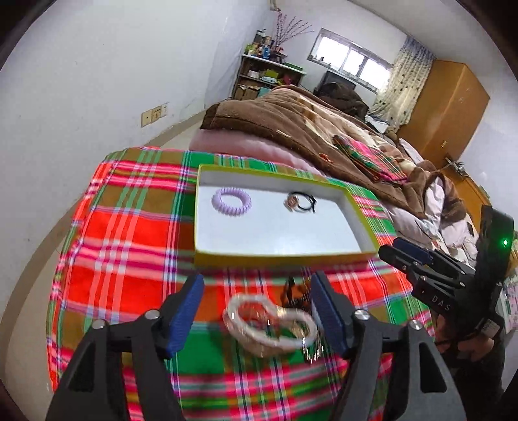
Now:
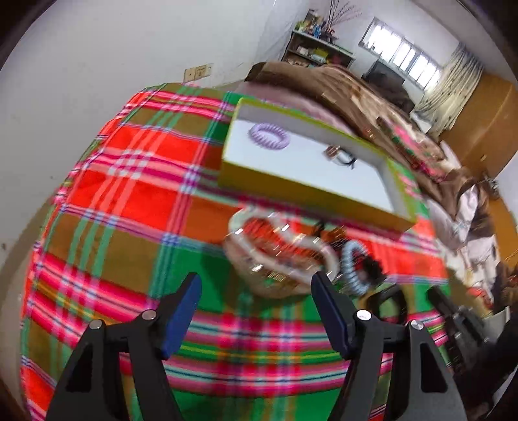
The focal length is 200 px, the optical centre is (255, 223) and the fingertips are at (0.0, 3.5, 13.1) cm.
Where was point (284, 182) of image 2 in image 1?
[254, 258]
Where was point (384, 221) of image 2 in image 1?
[349, 259]
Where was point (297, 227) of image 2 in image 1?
[269, 291]
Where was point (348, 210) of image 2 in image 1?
[314, 261]
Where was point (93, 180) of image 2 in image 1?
[82, 276]
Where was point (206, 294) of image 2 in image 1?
[208, 358]
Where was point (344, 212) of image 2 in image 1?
[310, 263]
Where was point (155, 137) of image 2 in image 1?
[128, 222]
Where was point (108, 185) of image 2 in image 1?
[99, 281]
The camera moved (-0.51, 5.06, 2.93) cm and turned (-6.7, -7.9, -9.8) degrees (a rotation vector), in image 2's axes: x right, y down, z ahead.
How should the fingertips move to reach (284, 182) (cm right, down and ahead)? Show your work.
In image 1: (254, 258)
Lens distortion: small
With the camera's turn undone = (254, 258) rotated by (6.7, 7.9, 9.8) degrees = (278, 236)
Disparity in y = 236 - 182 = 54 px
Pixels from centre = 236 - 223 = 13 px
Depth = (focal length * move down - pixels from centre * move ahead) / disparity = (200 * 5.06 - 13 * 2.93) / 54 = (1012 - 38.09) / 54 = 973.91 / 54 = 18.0 cm
Right of the camera = (x - centre x) * depth / focal length = (284 - 255) * 18.0 / 200 = 2.6 cm
Down from the camera = (y - centre y) * depth / focal length = (182 - 223) * 18.0 / 200 = -3.7 cm
Offset = (right, down, depth) - fingertips = (2.6, -3.7, 18.0) - (0.0, 3.5, 13.1) = (2.6, -7.2, 4.9) cm
Between the fingers? no
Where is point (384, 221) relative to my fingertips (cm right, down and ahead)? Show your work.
In image 1: (349, 259)
Lens distortion: too large to triangulate
Estimated depth ~ 22.3 cm
Right of the camera ~ 16.9 cm
Down from the camera ~ -0.2 cm
Offset = (right, down, depth) - fingertips = (16.9, -0.2, 22.3) - (0.0, 3.5, 13.1) = (16.9, -3.7, 9.2) cm
Between the fingers? no
